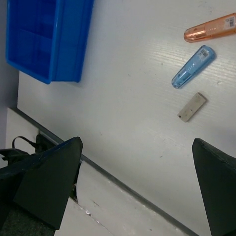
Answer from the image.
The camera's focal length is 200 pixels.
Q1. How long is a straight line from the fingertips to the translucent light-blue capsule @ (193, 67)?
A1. 21.6 centimeters.

